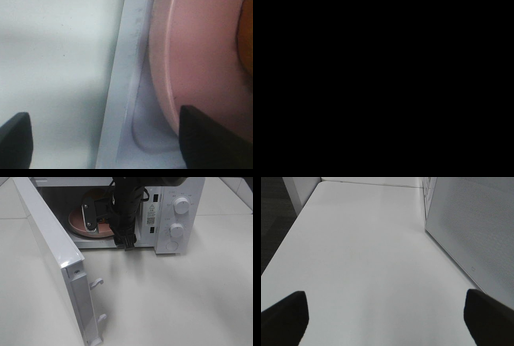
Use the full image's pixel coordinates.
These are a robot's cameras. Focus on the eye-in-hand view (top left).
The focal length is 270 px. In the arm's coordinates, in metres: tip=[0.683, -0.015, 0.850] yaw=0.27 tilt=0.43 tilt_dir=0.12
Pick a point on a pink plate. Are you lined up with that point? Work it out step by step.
Pink plate: pixel (198, 46)
Spot straight below the gripper: (46, 48)
Offset right in the image ≈ 0.098 m
Offset up in the image ≈ 0.008 m
Image right, in the arm's axes = (cos(yaw), sin(yaw)) = (cos(0.27), sin(0.27)) = (0.964, 0.267)
Image up, in the arm's axes = (-sin(yaw), cos(yaw)) = (-0.267, 0.964)
Move = offset right * image right + offset up * image up = 0.098 * (0.964, 0.267) + 0.008 * (-0.267, 0.964) = (0.092, 0.034) m
Target = tip + move = (0.683, -0.015) + (0.092, 0.034) = (0.775, 0.019) m
Length of the move = sqrt(0.092^2 + 0.034^2) = 0.098 m
Lined up (within 0.02 m)? 0.098 >= 0.02, so no
